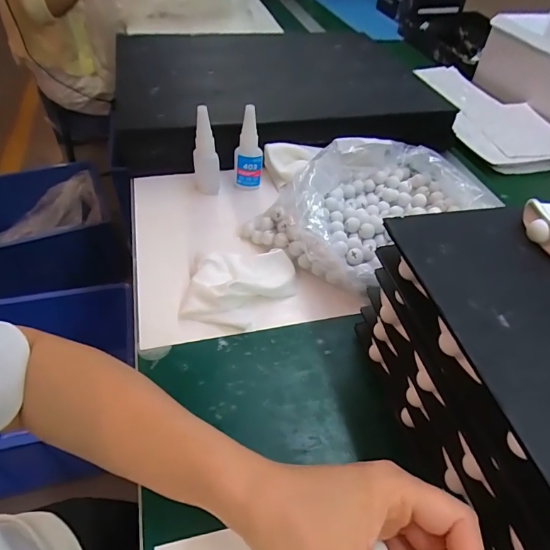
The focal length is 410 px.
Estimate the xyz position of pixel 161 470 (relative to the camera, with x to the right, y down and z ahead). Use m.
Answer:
(-0.066, 0.114, 0.237)

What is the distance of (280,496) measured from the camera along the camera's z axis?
205 mm

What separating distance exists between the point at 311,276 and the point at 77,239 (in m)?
1.05

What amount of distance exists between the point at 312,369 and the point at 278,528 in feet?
0.55

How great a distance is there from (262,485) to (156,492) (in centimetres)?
9.1

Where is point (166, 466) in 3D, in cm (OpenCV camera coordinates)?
(-6.2, 11.0, 23.3)

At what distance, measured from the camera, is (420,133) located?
611 millimetres

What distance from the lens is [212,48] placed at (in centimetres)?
61.4

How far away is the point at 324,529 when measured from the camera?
7.63 inches

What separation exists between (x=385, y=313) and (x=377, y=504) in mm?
154

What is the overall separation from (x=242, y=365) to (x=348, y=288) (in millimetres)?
130

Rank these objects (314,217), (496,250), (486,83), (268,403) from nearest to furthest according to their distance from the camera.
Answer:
(496,250) < (268,403) < (314,217) < (486,83)

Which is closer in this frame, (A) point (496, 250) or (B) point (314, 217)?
(A) point (496, 250)

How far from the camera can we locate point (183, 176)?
52.6cm

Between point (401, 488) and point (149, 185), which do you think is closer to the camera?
point (401, 488)

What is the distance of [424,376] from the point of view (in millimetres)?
285

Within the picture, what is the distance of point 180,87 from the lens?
616mm

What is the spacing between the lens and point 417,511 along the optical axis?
0.20 metres

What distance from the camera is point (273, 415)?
1.071ft

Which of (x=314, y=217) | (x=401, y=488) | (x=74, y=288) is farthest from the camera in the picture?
(x=74, y=288)

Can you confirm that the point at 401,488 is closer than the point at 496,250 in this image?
Yes

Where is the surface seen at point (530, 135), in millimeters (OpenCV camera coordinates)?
(426, -233, 677)

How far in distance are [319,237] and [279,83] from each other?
328 mm
